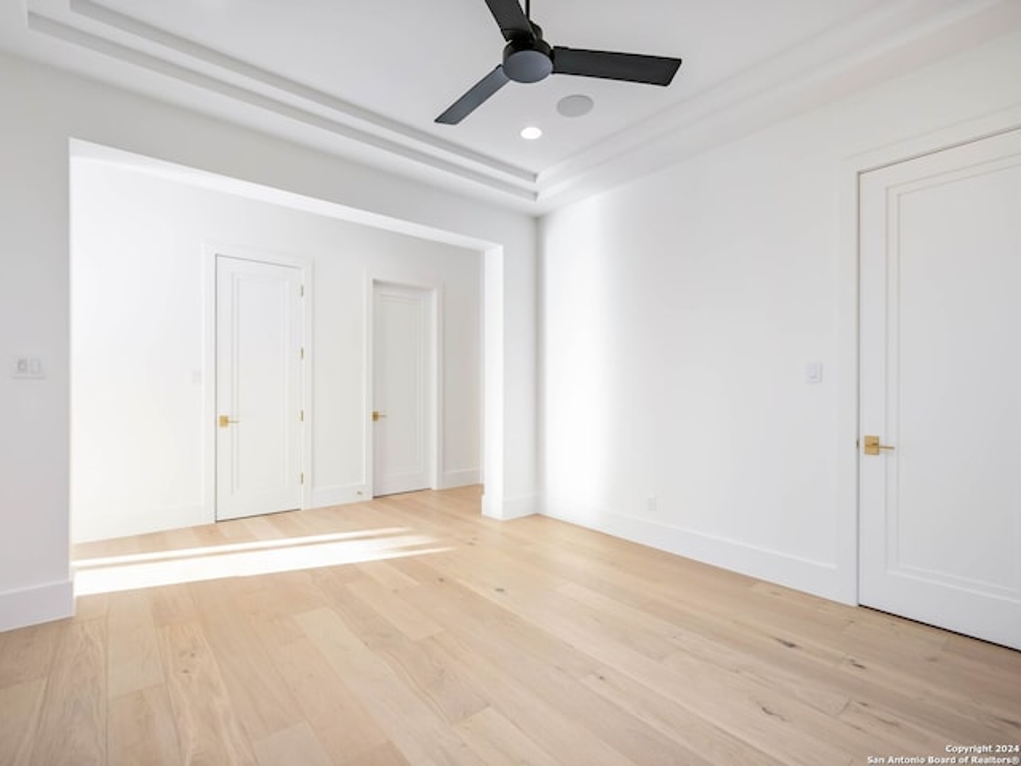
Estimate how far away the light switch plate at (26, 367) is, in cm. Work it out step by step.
Opposite edges: (14, 367), (44, 367)
Physical size ≈ 15.2 cm
Apparent size = 44 - 14 = 30 px
Focal length ≈ 500 px
Distance from the camera = focal length · physical size / apparent size = 500 · 15.2 / 30 = 253.3 cm
